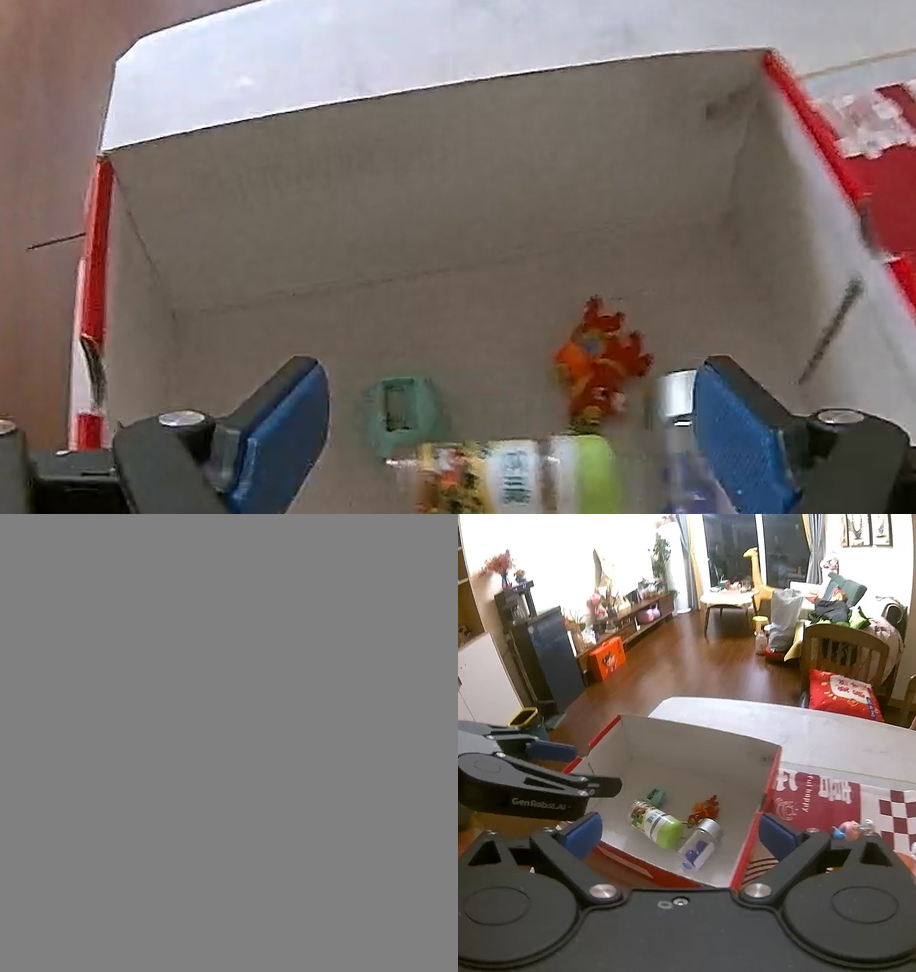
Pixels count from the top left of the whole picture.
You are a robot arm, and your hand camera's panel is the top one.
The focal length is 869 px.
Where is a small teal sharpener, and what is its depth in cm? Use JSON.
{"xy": [404, 411], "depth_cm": 33.0}
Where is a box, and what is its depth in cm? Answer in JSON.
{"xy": [431, 196], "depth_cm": 36.2}
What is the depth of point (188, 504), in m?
0.08
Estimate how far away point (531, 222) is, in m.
0.39
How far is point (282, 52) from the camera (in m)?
0.51
